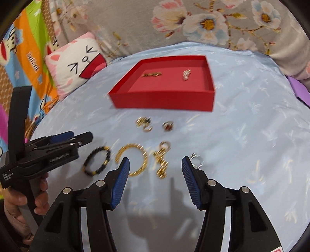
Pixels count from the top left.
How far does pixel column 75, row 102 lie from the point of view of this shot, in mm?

414 mm.

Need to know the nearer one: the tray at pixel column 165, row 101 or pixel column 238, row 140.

Pixel column 238, row 140.

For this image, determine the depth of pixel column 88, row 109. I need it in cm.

34.4 cm.

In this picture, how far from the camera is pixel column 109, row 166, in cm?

20.0 cm.

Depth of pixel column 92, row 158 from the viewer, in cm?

21.8 cm.

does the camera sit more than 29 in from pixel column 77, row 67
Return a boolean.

False

